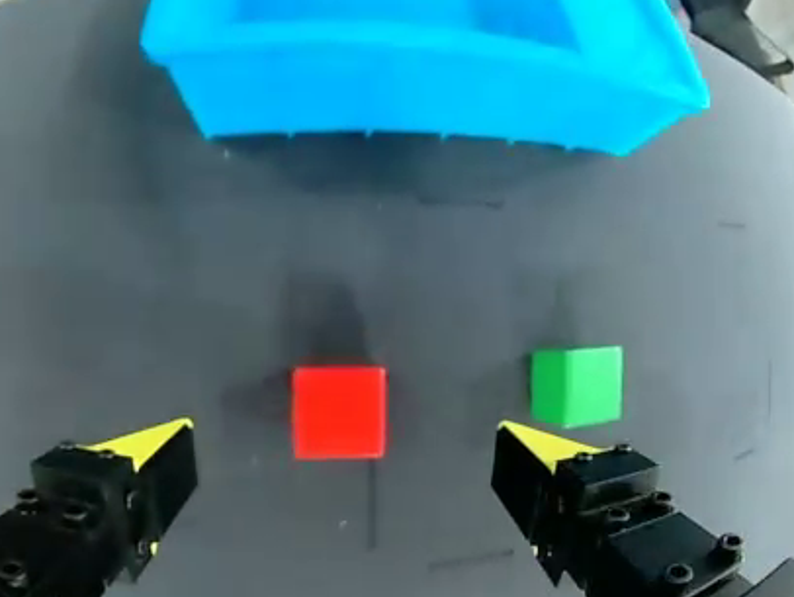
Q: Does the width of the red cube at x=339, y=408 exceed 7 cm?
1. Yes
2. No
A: 2
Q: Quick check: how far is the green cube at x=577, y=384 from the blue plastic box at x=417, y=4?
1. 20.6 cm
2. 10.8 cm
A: 1
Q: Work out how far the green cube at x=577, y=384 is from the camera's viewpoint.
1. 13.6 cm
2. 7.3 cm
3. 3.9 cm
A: 1
